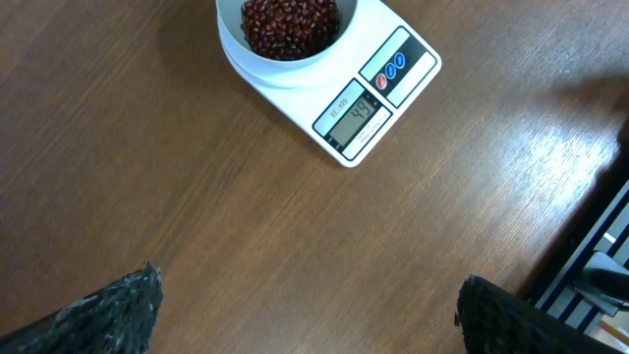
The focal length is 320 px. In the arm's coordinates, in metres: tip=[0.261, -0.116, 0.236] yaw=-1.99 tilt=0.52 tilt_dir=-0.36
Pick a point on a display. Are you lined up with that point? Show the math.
Display: pixel (361, 111)
Spot straight below the gripper: (322, 223)
Error right in the picture ≈ 0.039 m
Error up in the picture ≈ 0.116 m
Picture right, in the arm's axes = (cos(yaw), sin(yaw)) = (cos(-1.99), sin(-1.99)) = (-0.407, -0.913)
Picture up, in the arm's axes = (-sin(yaw), cos(yaw)) = (0.913, -0.407)
Move = error right × picture right + error up × picture up = 0.039 × (-0.407, -0.913) + 0.116 × (0.913, -0.407) = (0.090, -0.083) m
New position = tip + move = (0.261, -0.116) + (0.090, -0.083) = (0.351, -0.199) m
Length of the move = √(0.090² + (-0.083)²) = 0.122 m
Lined up (within 0.02 m)? 0.122 ≥ 0.02, so no
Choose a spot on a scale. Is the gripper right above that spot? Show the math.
Scale: pixel (344, 96)
Spot straight below the gripper: (322, 223)
Error right in the picture ≈ 0.022 m
Error up in the picture ≈ 0.130 m
Picture right, in the arm's axes = (cos(yaw), sin(yaw)) = (cos(-1.99), sin(-1.99)) = (-0.407, -0.913)
Picture up, in the arm's axes = (-sin(yaw), cos(yaw)) = (0.913, -0.407)
Move = error right × picture right + error up × picture up = 0.022 × (-0.407, -0.913) + 0.130 × (0.913, -0.407) = (0.110, -0.073) m
New position = tip + move = (0.261, -0.116) + (0.110, -0.073) = (0.371, -0.189) m
Length of the move = √(0.110² + (-0.073)²) = 0.132 m
Lined up (within 0.02 m)? 0.132 ≥ 0.02, so no
